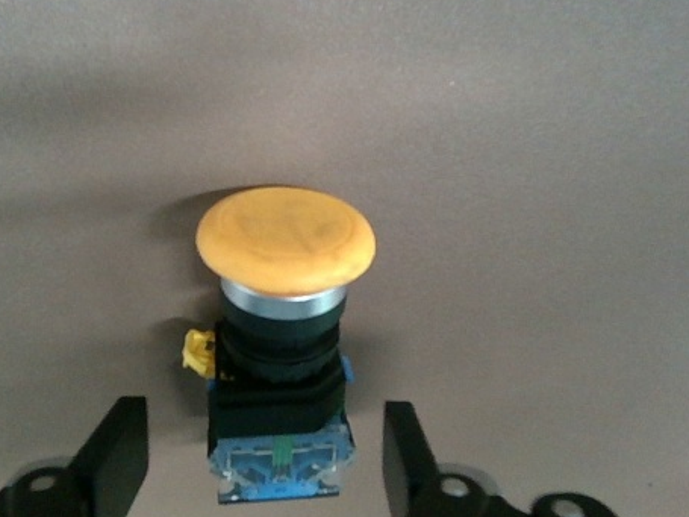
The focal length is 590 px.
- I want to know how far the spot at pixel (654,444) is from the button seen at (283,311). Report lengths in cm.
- 16.1 centimeters.
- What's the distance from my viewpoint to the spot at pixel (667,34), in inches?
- 5.4 inches.
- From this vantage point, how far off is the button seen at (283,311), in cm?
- 12.0 centimeters.
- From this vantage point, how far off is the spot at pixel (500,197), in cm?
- 15.2 centimeters.
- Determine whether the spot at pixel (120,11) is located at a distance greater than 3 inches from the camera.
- Yes.
